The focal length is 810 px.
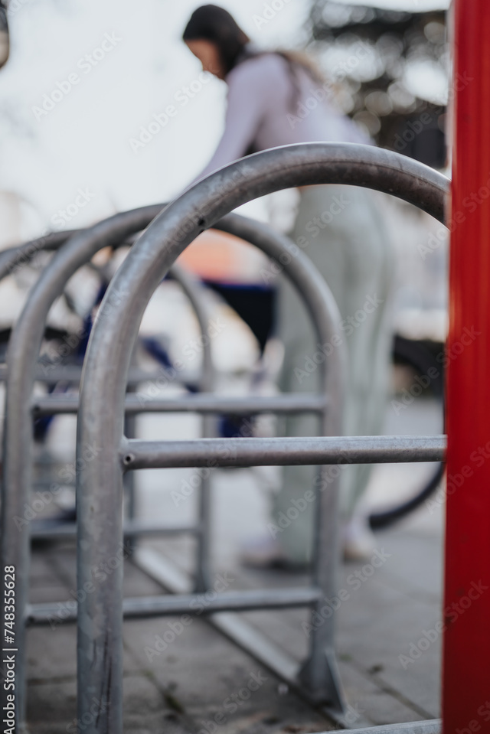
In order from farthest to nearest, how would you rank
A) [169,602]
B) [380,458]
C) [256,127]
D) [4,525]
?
[256,127], [169,602], [4,525], [380,458]

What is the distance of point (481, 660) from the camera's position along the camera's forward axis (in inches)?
31.5

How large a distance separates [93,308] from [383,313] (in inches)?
39.0

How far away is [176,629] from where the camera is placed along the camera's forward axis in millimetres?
2029

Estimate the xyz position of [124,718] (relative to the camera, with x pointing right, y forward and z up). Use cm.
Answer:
(-23, 152, -66)

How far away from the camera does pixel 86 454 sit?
883 millimetres

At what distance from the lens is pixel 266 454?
37.5 inches

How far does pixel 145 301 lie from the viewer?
911mm

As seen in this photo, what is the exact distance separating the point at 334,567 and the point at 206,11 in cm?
150

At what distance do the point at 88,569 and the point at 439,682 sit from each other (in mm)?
1136

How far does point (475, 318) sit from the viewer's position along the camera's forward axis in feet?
2.61

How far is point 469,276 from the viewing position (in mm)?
795

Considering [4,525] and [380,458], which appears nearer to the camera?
[380,458]

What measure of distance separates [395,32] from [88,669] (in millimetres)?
9963

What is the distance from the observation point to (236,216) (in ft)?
4.71

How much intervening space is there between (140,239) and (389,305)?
1.76 meters

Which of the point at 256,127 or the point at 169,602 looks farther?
the point at 256,127

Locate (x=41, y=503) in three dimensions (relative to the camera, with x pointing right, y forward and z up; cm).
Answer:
(-86, 341, -57)

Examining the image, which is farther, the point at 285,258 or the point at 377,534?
the point at 377,534

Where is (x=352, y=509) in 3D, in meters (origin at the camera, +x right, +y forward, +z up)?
(0.35, 2.61, -0.46)

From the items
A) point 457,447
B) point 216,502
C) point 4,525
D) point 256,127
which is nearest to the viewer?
point 457,447

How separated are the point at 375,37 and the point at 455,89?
970 centimetres

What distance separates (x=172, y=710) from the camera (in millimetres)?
1567
